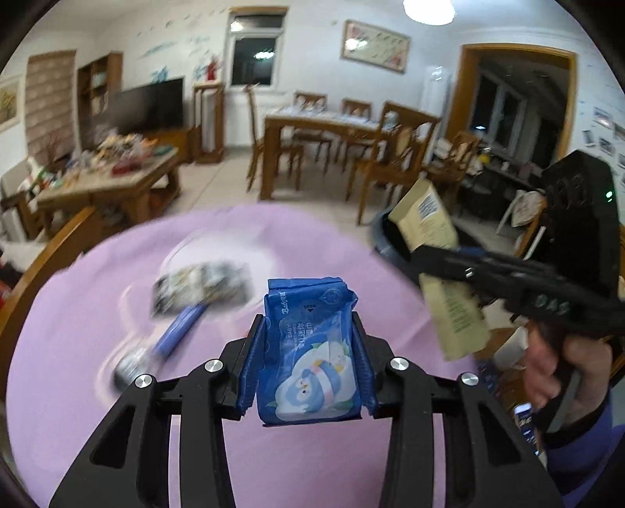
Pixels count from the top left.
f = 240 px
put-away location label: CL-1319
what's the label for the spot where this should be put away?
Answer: the put-away label is CL-1319.
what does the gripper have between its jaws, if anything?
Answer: it's holding a small blue packet with a white cartoon design on it.
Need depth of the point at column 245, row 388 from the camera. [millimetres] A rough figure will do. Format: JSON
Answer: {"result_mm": 72}
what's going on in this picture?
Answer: a black gripper holds up a small blue packet over a round table with a light purple cover, while a person's hand holds another black device on the right, in a home with a dining table and chairs behind.
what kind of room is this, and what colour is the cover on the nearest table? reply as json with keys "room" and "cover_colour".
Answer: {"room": "living and dining area", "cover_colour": "light purple"}
